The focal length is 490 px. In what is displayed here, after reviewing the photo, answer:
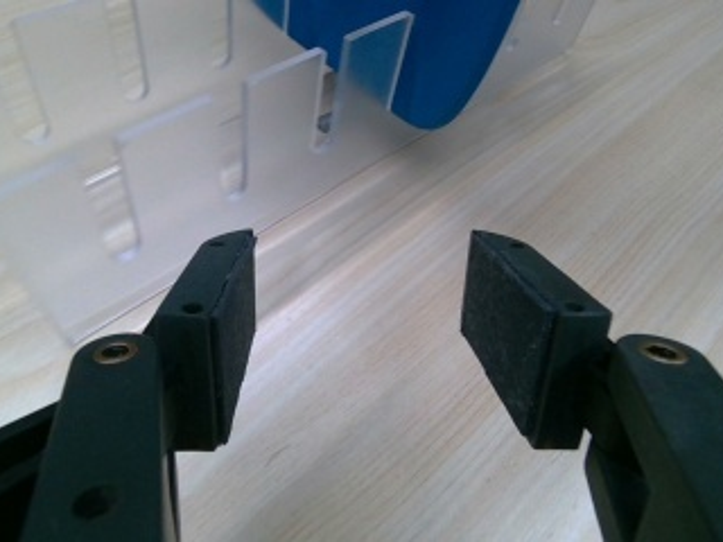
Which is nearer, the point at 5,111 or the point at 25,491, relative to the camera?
the point at 25,491

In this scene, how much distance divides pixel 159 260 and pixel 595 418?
13.1cm

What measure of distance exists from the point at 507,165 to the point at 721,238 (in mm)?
94

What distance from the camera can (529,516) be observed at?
14.3 cm

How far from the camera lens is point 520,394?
0.088 m

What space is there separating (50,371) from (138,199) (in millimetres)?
65

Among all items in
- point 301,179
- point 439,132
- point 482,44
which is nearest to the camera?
point 482,44

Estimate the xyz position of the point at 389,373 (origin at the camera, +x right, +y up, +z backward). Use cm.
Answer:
(0.9, -3.4, -16.3)

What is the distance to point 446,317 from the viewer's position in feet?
0.583

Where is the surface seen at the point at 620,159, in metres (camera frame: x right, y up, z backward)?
(0.122, 0.053, -0.239)

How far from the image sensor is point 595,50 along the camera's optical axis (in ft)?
0.968

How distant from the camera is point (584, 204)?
0.219m

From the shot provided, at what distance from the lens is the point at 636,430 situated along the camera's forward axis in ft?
0.217

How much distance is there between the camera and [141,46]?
17.3 centimetres

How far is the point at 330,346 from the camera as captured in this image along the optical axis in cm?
16.6

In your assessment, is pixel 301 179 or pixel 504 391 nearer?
pixel 504 391

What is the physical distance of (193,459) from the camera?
5.50 inches

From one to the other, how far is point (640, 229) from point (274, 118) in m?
0.161

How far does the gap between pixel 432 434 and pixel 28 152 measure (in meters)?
0.168

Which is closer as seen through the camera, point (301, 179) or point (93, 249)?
point (93, 249)

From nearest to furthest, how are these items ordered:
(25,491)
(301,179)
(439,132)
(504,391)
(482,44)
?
(25,491)
(504,391)
(482,44)
(301,179)
(439,132)

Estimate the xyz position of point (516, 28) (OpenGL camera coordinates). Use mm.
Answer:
(69, 110, -225)

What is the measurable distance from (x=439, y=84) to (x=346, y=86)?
0.032 meters
